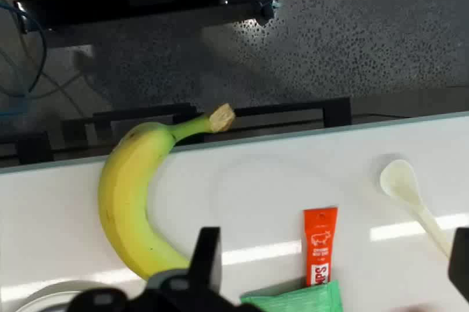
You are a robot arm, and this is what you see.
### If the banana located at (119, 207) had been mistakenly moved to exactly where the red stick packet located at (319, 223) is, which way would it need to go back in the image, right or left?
left

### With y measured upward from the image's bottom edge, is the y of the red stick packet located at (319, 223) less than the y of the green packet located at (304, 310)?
no

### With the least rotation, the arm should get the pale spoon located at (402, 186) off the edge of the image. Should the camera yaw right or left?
left

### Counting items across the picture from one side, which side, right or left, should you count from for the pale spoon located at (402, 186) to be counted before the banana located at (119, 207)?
right

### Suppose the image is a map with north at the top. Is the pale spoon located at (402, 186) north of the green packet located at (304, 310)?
yes

